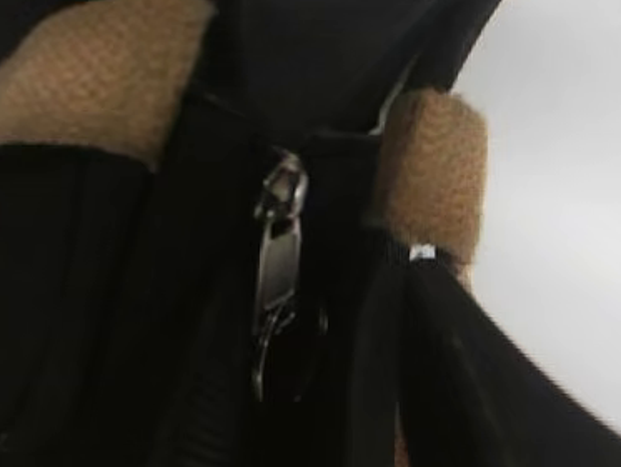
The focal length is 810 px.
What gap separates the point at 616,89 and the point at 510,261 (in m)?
0.093

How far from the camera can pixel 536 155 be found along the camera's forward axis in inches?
14.08

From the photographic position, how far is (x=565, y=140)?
360 mm

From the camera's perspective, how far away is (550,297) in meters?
0.357

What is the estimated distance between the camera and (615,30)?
1.195 ft

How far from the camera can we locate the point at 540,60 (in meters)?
0.359

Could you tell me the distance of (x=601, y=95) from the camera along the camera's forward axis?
36.3 cm

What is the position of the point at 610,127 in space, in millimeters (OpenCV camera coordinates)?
(135, -48, 363)

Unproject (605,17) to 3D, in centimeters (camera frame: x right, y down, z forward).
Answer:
(13.4, -9.8, 36.4)

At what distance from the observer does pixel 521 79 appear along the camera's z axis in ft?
1.173

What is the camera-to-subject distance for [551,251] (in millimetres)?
357
